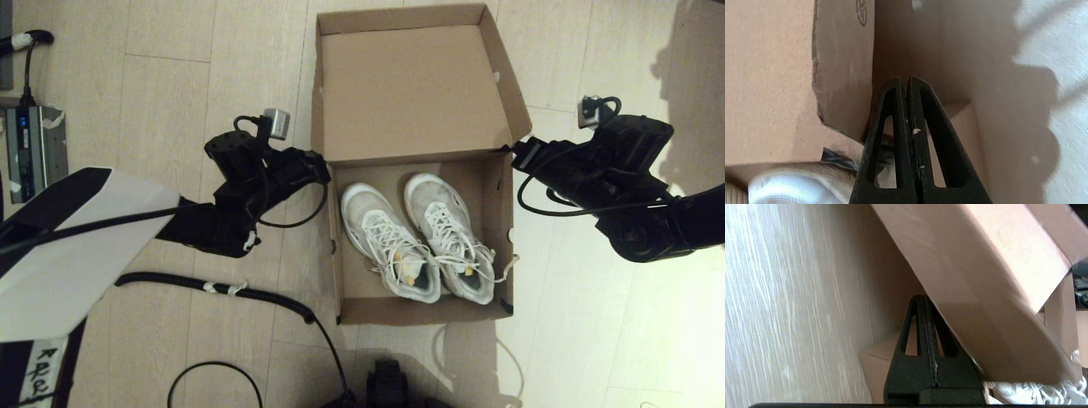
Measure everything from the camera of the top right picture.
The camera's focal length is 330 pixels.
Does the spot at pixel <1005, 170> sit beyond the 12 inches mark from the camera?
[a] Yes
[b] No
[b]

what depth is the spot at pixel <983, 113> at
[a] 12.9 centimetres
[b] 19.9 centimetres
[b]

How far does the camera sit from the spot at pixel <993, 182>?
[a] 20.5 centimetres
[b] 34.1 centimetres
[a]

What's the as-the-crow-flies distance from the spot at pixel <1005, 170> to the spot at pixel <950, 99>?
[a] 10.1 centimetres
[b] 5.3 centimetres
[b]

